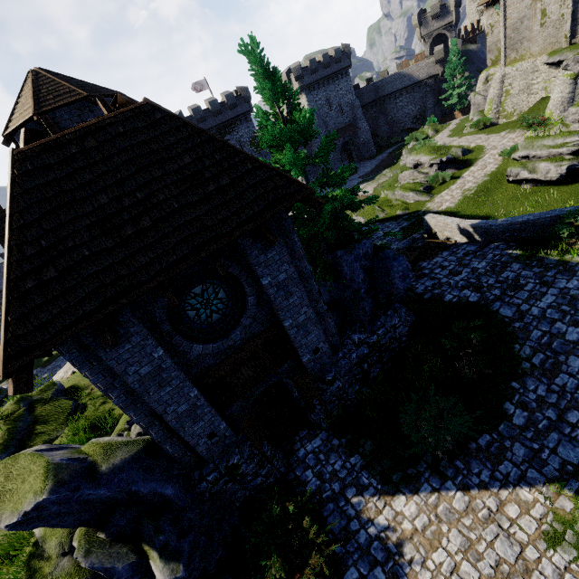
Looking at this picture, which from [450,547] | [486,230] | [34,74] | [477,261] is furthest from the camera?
[34,74]

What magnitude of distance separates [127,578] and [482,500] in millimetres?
8800

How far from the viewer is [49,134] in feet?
45.5

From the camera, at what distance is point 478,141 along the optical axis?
26.9 m

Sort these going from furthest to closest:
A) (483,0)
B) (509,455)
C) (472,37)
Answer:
(472,37)
(483,0)
(509,455)

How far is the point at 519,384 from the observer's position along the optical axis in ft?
27.7

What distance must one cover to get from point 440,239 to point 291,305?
10503 millimetres

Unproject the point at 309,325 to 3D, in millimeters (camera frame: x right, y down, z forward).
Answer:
(609, 1069, 8664)

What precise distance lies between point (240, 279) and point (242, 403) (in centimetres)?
387

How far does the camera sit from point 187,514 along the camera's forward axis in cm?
750

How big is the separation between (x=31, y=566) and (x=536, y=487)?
506 inches

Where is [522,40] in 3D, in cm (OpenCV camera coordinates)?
(2096, -2242, 2605)

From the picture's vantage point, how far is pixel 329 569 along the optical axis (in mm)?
7070

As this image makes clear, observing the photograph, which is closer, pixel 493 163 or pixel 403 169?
pixel 493 163

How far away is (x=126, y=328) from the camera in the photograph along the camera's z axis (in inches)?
241

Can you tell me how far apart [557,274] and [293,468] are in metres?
10.9

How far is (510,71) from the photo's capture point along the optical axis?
90.2 feet

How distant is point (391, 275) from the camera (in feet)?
32.9

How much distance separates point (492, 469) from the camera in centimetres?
770

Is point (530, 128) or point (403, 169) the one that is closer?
point (530, 128)

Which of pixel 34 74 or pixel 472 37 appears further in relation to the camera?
pixel 472 37

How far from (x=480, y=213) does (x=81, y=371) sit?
2170 cm

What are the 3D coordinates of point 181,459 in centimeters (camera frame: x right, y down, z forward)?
(-296, 464, 792)
